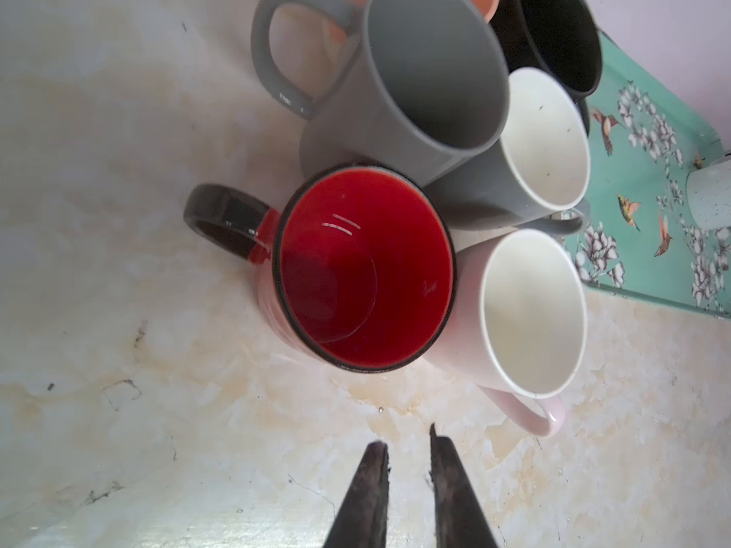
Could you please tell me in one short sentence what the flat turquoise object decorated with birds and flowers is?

It appears to be a decorative tray.

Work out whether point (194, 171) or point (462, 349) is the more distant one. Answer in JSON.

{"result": "point (194, 171)"}

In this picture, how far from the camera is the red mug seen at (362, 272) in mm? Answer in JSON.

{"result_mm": 236}

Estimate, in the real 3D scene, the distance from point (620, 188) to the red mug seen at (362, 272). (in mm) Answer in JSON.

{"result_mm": 362}

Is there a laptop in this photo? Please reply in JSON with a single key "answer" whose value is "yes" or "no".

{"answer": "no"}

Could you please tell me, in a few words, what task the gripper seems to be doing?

Picking up or arranging mugs

